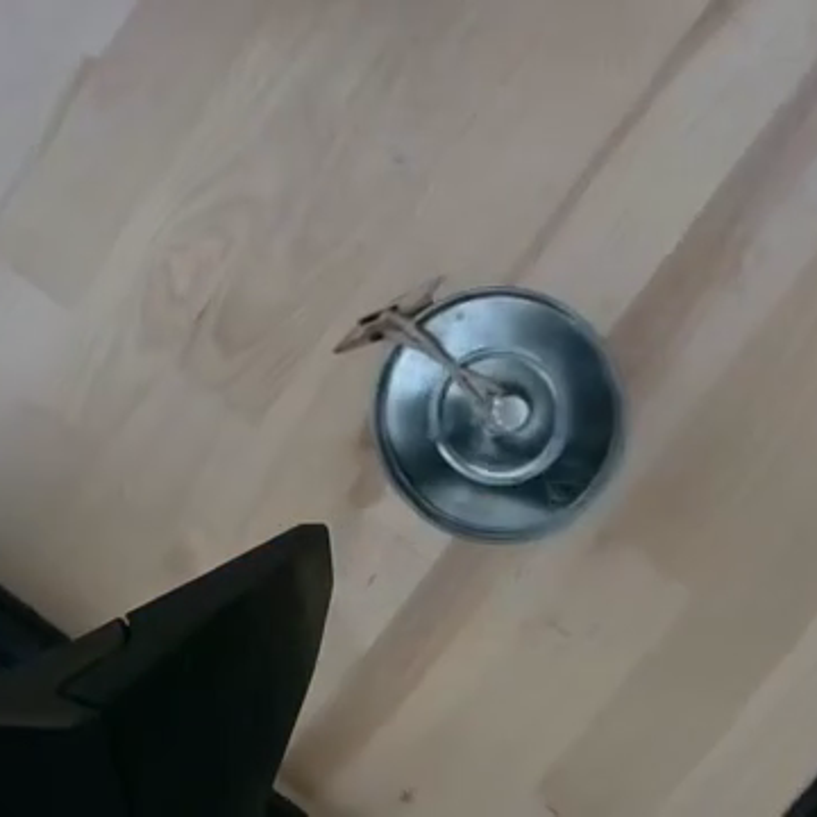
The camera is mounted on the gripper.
> Which way must you shift to be aligned with the shiny silver holder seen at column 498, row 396: left or right?
To center on the shiny silver holder, the arm must translate left.
> Please estimate how far the shiny silver holder lies ahead of the gripper tips along its pointing axis.
The fingertips would come level with the shiny silver holder after a forward move of 11.1 centimeters.
